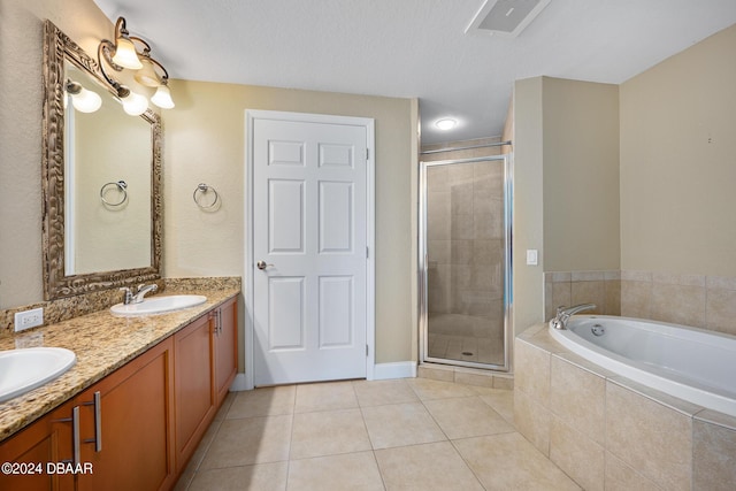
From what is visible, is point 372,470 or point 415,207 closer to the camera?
point 372,470

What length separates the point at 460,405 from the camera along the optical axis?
204 cm

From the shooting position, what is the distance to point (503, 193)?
237 cm

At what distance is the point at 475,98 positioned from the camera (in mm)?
2500

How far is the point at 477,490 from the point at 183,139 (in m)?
2.81

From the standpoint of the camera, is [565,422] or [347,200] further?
[347,200]

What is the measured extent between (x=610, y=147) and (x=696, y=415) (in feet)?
6.49

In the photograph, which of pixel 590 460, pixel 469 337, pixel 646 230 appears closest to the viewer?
pixel 590 460

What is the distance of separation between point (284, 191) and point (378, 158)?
0.82m

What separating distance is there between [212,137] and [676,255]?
132 inches

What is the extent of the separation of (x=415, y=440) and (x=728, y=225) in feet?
7.19

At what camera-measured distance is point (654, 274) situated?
204 cm

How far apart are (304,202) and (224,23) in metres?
1.17

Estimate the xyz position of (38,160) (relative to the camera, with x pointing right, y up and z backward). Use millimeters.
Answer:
(-1381, 357, -1219)

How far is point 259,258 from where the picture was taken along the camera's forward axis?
7.43 ft

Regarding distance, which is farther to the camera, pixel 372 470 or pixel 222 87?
pixel 222 87

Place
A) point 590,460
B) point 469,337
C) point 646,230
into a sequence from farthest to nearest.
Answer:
point 469,337, point 646,230, point 590,460

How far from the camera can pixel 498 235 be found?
241 cm

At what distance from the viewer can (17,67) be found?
1.14 meters

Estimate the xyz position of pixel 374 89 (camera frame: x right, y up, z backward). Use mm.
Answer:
(51, 1252, -2328)

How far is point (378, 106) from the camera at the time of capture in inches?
96.0

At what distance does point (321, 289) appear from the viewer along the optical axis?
235 centimetres

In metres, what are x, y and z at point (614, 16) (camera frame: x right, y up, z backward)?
(1.34, 1.24, -1.58)
